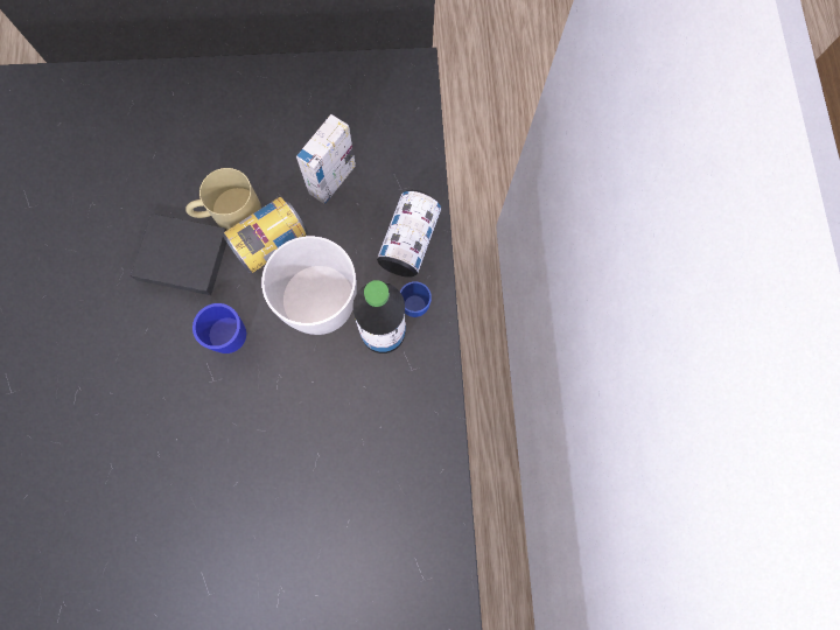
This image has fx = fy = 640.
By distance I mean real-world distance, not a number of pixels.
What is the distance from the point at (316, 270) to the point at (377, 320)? 230 mm
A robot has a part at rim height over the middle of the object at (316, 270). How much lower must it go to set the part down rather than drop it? 97 mm
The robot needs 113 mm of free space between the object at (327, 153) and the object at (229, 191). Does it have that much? nope
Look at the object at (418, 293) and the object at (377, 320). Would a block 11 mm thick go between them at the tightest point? nope
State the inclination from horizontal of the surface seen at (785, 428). 90°
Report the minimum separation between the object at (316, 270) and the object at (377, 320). 13 mm
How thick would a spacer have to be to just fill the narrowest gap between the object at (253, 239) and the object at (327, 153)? 42 mm
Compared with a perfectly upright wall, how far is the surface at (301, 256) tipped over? 6°
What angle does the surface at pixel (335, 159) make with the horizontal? 90°
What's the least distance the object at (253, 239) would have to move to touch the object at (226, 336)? 64 mm
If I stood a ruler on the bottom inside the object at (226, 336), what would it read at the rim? 53 mm
